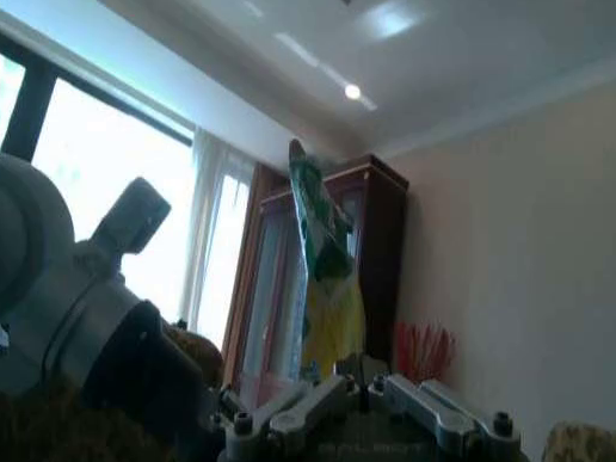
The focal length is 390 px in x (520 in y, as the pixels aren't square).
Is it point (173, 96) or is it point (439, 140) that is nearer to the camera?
point (439, 140)

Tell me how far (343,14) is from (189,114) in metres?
1.679

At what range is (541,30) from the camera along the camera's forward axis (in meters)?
2.031

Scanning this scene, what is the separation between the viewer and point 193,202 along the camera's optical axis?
3.796 meters

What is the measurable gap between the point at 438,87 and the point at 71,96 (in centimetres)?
307.1

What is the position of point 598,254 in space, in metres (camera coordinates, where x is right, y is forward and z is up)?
(1.438, 1.793, -0.088)

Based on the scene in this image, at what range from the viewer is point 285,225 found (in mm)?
3494

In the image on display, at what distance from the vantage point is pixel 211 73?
2.878 metres

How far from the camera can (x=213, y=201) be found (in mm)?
3889

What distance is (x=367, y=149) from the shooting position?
3.468m

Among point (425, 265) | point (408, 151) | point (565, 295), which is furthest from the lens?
point (408, 151)

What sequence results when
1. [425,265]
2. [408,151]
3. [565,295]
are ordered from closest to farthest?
1. [565,295]
2. [425,265]
3. [408,151]

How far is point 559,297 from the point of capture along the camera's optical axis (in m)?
1.893

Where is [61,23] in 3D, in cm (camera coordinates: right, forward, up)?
(-167.0, 279.2, 105.9)

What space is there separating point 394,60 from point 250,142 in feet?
5.204

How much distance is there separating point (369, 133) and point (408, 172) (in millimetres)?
600

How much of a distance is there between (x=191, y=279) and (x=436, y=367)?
7.805 ft

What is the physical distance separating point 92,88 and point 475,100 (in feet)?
10.611

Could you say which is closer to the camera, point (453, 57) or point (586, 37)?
point (586, 37)

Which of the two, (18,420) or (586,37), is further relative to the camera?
(586,37)

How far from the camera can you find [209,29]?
280.8cm

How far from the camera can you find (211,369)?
63.36 inches

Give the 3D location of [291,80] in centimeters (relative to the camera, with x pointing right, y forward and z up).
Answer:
(-11.9, 307.2, 88.2)
